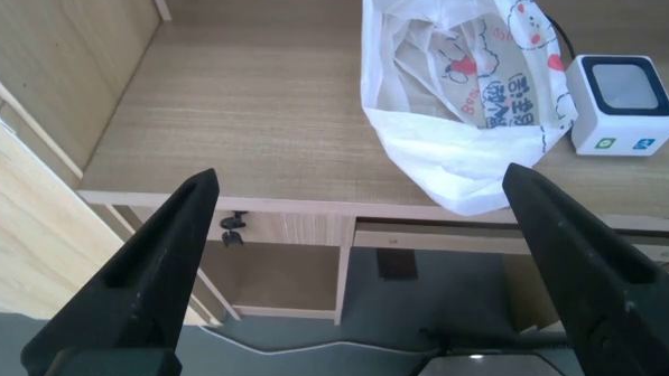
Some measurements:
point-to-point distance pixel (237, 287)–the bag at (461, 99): 68 cm
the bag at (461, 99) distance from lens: 48 cm
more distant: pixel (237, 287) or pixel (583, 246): pixel (237, 287)
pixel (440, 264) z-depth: 108 cm
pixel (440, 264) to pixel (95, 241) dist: 88 cm
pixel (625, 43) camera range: 59 cm
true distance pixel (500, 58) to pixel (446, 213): 24 cm
